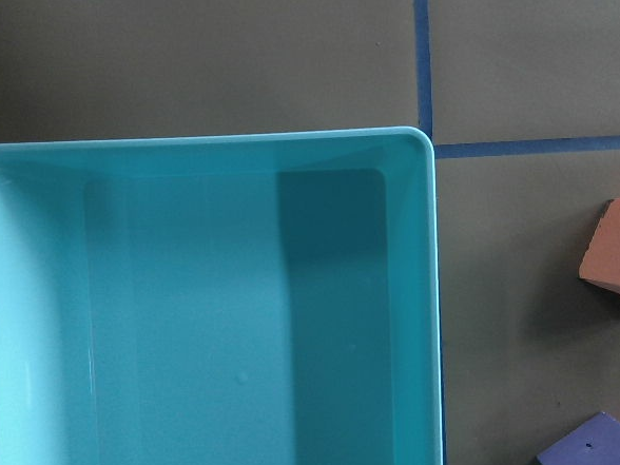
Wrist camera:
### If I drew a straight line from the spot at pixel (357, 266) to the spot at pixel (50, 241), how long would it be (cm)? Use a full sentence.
The straight-line distance between the spot at pixel (357, 266) and the spot at pixel (50, 241) is 21.7 centimetres.

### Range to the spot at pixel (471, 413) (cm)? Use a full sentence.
The spot at pixel (471, 413) appears at a camera distance of 36.1 centimetres.

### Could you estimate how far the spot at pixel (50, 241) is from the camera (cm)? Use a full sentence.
Looking through the camera, the spot at pixel (50, 241) is about 34.0 centimetres away.

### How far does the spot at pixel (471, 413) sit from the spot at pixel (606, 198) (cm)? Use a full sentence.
The spot at pixel (606, 198) and the spot at pixel (471, 413) are 18.4 centimetres apart.

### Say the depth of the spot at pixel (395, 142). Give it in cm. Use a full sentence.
The image puts the spot at pixel (395, 142) at a depth of 27.6 centimetres.

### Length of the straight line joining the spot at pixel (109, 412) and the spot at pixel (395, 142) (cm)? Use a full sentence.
The Euclidean distance from the spot at pixel (109, 412) to the spot at pixel (395, 142) measures 28.3 centimetres.

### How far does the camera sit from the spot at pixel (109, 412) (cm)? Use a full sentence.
The range from the camera to the spot at pixel (109, 412) is 36.2 centimetres.

